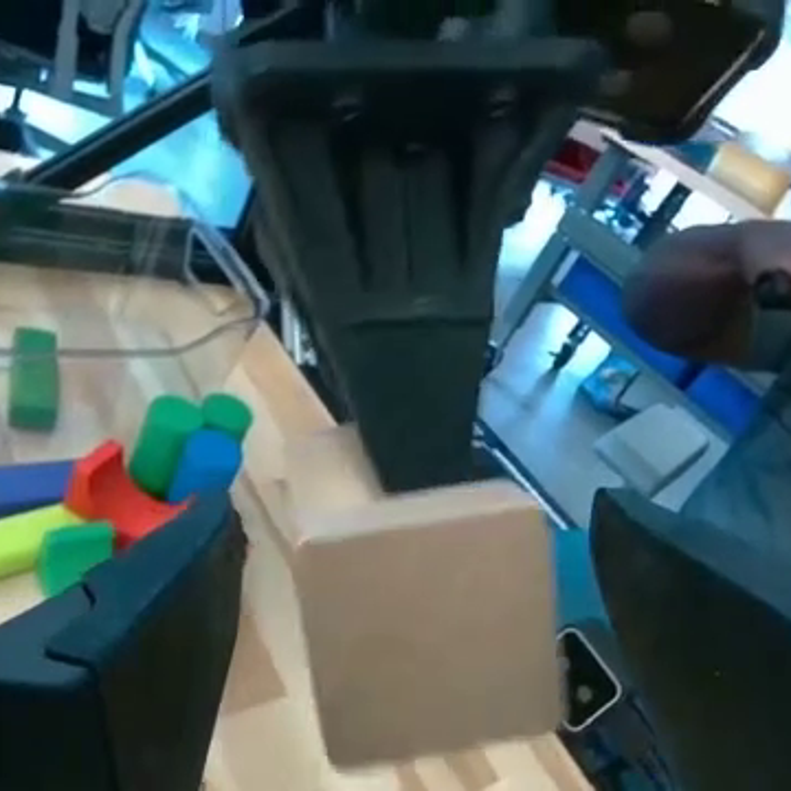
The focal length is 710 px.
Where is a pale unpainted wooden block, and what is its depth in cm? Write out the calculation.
Position in the image: (425, 570)
Opposite edges: (303, 602), (551, 573)
Apparent size = sqrt((551 - 303)**2 + (602 - 573)**2) = 250 px
Physical size ~ 2.9 cm
Depth = focal length * physical size / apparent size = 710 * 2.9 / 250 = 8.2 cm
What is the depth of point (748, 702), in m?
0.07
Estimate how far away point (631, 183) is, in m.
2.45
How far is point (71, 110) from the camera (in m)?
2.11
